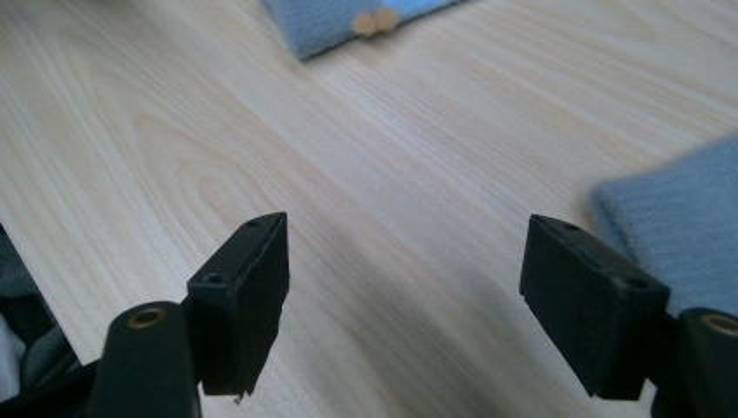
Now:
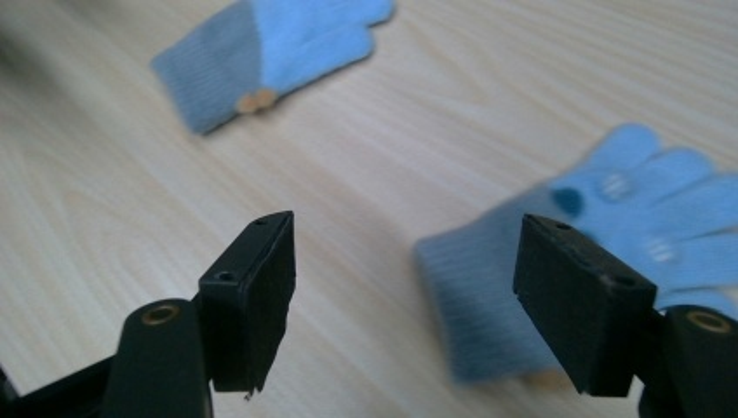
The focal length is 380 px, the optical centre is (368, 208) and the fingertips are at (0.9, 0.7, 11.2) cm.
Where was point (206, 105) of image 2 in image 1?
[316, 21]
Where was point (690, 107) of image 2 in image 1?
out of view
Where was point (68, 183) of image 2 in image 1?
[141, 106]
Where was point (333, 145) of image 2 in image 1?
[465, 78]
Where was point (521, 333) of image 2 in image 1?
out of view
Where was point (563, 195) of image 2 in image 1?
out of view
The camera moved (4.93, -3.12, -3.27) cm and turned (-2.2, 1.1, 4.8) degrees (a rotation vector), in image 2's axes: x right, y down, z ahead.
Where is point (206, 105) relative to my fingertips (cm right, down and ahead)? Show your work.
Match in image 1: (316, 21)
Lens distortion: small
With the camera's turn undone = (316, 21) rotated by (2.2, -1.1, -4.8) degrees = (291, 7)
Disparity in y = 7 - 105 = -98 px
Pixels from centre = 7 - 208 = -201 px
Depth = (focal length × move down - pixels from centre × move ahead) / disparity = (380 × (-3.12) - (-201) × (-3.27)) / (-98) = (-1185.6 - 657.27) / (-98) = -1842.87 / (-98) = 18.8 cm
Right of the camera = (x - centre x) × depth / focal length = (206 - 368) × 18.8 / 380 = -8.0 cm
Down from the camera = (y - centre y) × depth / focal length = (105 - 208) × 18.8 / 380 = -5.1 cm
From the fingertips = (right, down, depth) - fingertips = (-8.0, -5.1, 18.8) - (0.9, 0.7, 11.2) = (-8.9, -5.8, 7.6) cm
Is that point where the fingertips would close? no
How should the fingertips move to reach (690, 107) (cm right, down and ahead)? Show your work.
Match in image 1: out of view, so can't triangulate
Depth by eye ≈ 16.6 cm
Right of the camera ≈ 14.2 cm
Down from the camera ≈ -4.5 cm
From the fingertips = (right, down, depth) - fingertips = (14.2, -4.5, 16.6) - (0.9, 0.7, 11.2) = (13.3, -5.2, 5.4) cm
Is that point where the fingertips would close? no
